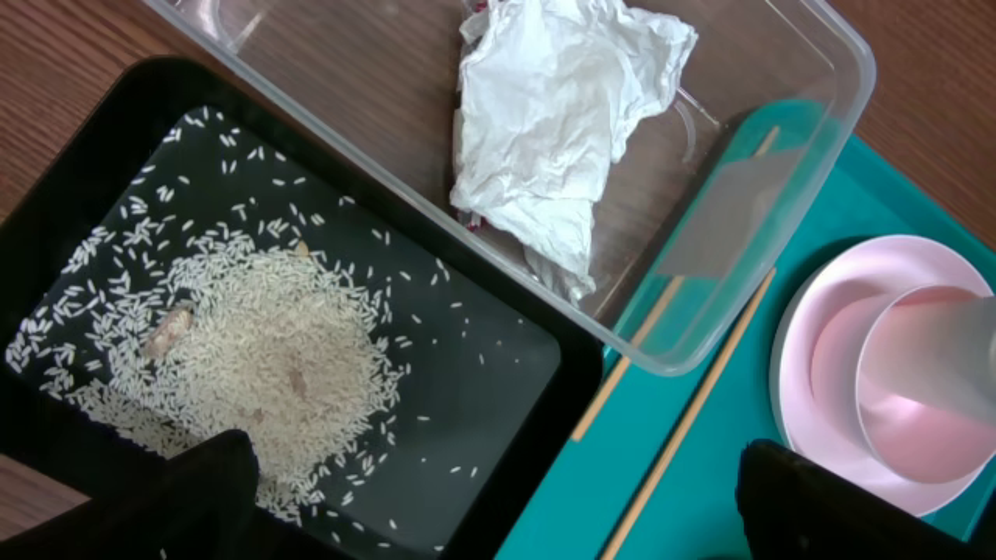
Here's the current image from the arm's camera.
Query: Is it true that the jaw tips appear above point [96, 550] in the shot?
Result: yes
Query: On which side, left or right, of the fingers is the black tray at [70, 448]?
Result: left
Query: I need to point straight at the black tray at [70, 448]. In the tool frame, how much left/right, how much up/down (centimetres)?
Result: 20.6 centimetres left; 10.5 centimetres down
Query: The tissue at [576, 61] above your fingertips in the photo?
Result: yes
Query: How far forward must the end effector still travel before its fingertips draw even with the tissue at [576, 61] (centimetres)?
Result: about 21.0 centimetres
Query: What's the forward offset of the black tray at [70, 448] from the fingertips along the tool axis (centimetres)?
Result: about 10.8 centimetres
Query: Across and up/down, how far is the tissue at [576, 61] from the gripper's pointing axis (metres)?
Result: 0.038 metres right; 0.060 metres up
